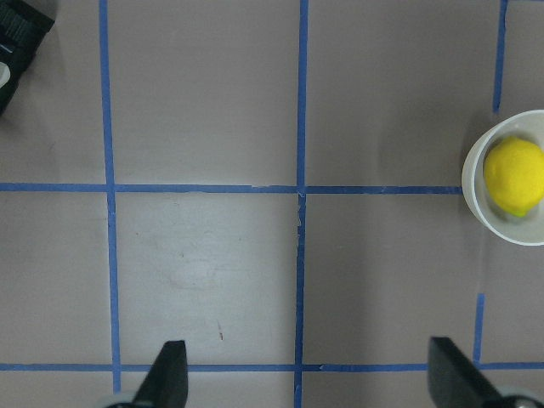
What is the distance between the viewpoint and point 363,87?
48.7 cm

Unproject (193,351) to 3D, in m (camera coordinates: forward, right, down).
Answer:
(0.538, -0.116, 0.201)

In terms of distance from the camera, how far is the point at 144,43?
1.549ft

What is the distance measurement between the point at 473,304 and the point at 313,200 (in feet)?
0.863

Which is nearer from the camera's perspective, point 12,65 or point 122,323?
point 12,65

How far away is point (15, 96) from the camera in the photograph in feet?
1.573

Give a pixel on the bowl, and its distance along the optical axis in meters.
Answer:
(472, 183), 0.455 meters

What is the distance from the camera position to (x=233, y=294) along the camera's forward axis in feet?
1.733

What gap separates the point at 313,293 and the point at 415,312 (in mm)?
142

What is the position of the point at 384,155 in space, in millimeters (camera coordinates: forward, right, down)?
(502, 133, -60)

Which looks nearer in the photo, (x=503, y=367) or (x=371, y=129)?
(x=371, y=129)

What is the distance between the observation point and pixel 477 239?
0.525 meters

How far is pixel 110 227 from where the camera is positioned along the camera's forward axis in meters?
0.509

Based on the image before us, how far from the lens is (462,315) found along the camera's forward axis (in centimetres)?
54.1

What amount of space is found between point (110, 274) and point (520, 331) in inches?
22.12

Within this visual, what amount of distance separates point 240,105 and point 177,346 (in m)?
0.391

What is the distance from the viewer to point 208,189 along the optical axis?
0.505 metres
